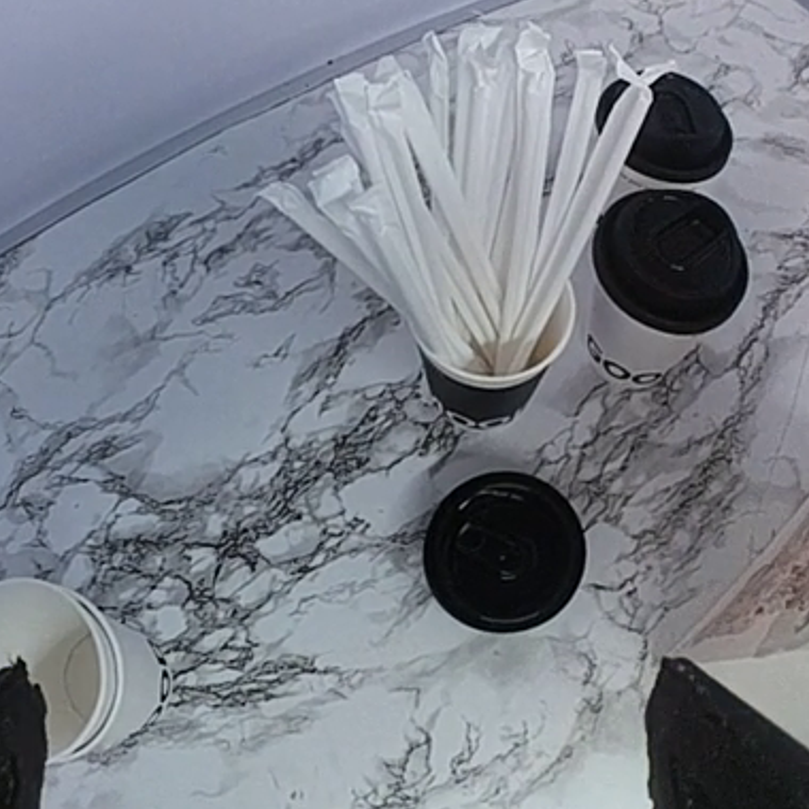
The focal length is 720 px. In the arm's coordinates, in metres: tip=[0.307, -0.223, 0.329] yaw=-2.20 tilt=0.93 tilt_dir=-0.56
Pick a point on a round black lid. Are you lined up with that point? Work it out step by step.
Round black lid: at (505, 535)
Going straight down, the gripper lands at: (400, 703)
Offset right in the image ~ 0.063 m
Offset up in the image ~ 0.092 m
Image right, in the arm's axes = (cos(yaw), sin(yaw)) = (cos(-2.20), sin(-2.20)) = (-0.589, -0.808)
Image up, in the arm's axes = (-sin(yaw), cos(yaw)) = (0.808, -0.589)
Move = offset right * image right + offset up * image up = 0.063 * (-0.589, -0.808) + 0.092 * (0.808, -0.589) = (0.037, -0.105) m
Target = tip + move = (0.307, -0.223) + (0.037, -0.105) = (0.344, -0.328) m
Length of the move = sqrt(0.037**2 + (-0.105)**2) = 0.111 m
Lined up (within 0.02 m)? 0.111 >= 0.02, so no
